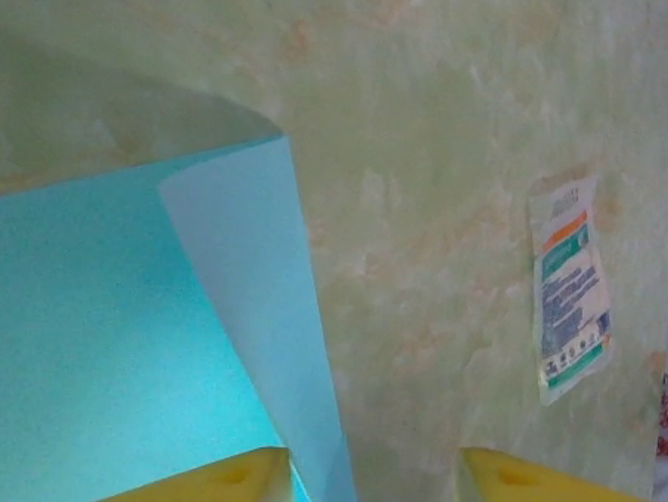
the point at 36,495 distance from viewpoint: 125 mm
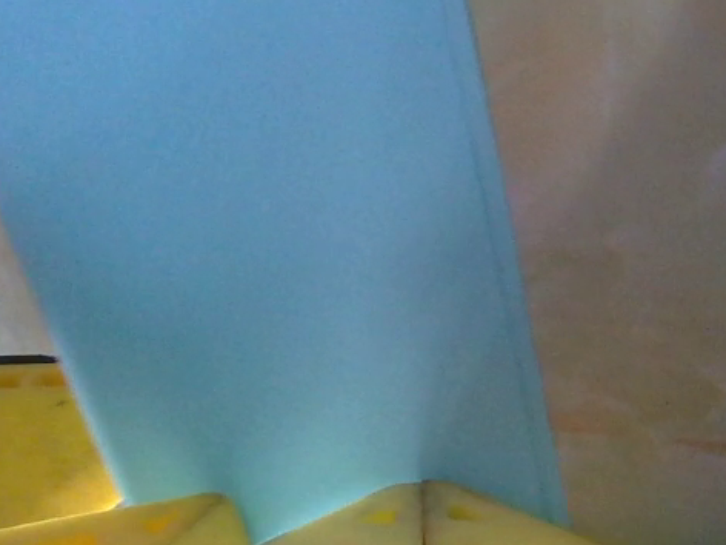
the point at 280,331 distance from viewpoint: 94 mm
